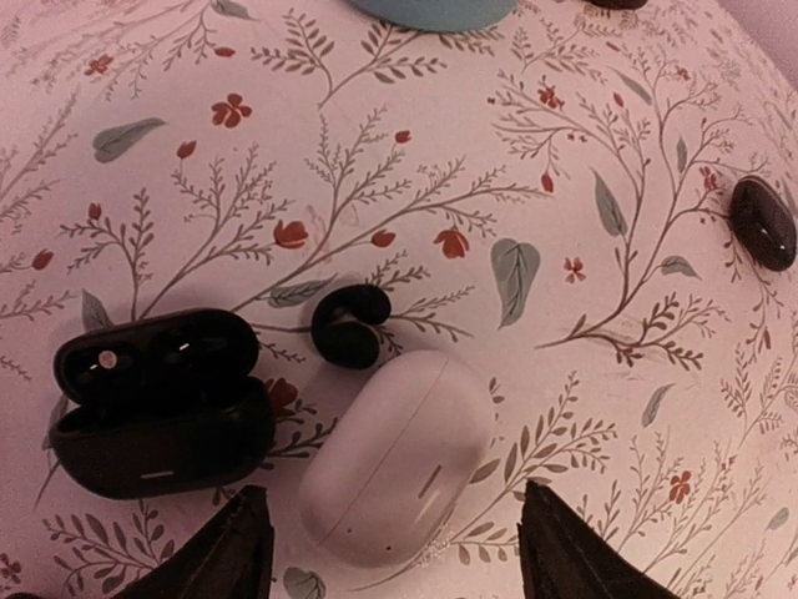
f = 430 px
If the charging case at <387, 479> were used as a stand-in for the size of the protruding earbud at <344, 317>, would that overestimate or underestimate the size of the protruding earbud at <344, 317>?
overestimate
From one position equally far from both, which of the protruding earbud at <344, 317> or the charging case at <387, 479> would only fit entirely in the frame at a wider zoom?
the charging case
